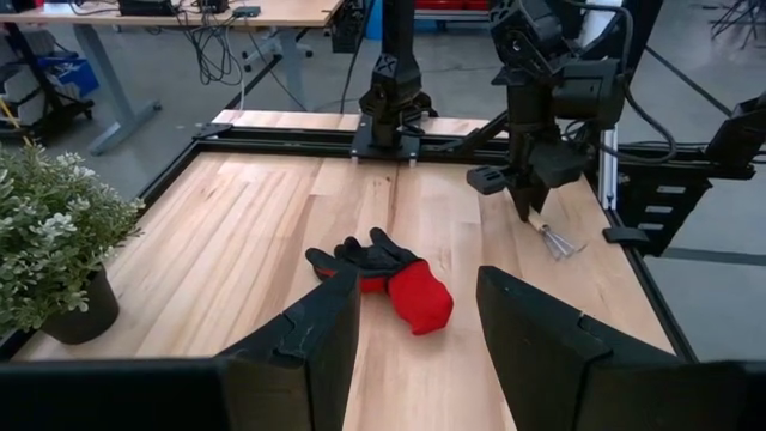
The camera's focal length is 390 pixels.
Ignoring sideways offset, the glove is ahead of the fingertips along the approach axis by 30.1 cm.
